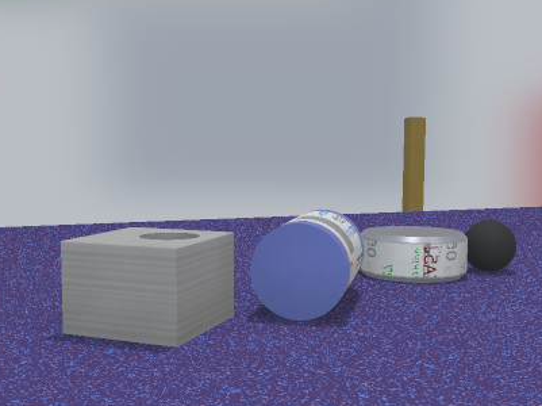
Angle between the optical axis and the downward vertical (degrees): 86
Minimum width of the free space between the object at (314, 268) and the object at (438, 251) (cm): 1.9
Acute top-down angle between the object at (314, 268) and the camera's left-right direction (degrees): 77
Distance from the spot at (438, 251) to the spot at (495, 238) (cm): 6.6
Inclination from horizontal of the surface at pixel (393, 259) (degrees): 90
